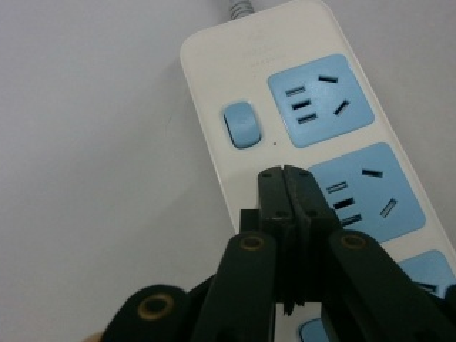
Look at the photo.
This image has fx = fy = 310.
<question>Would you mind estimating how wide the top switch located at <241, 124> is (meters)? Reply in plain English.</question>
<answer>Side to side, the width of the top switch located at <241, 124> is about 0.012 m.</answer>
<question>How distant is the top switch located at <241, 124> from the strip located at <205, 64> (meters)? Reply in plain English.</question>
<answer>The strip located at <205, 64> and the top switch located at <241, 124> sit about 0.034 m from each other.</answer>
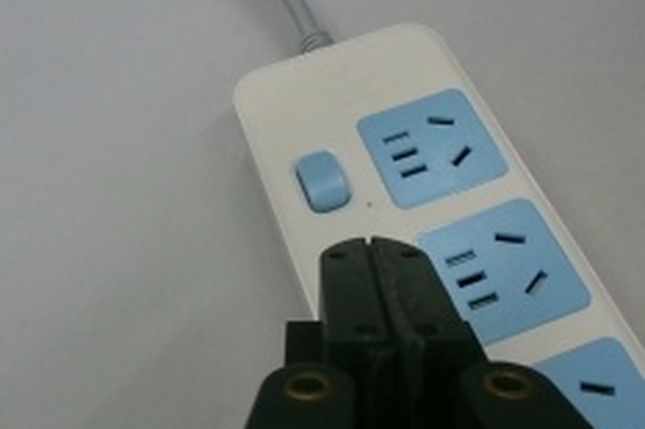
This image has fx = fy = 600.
<question>Would you mind estimating how wide the small blue switch located at <325, 184> is (meters)? Reply in plain English.</question>
<answer>Side to side, the width of the small blue switch located at <325, 184> is about 0.013 m.</answer>
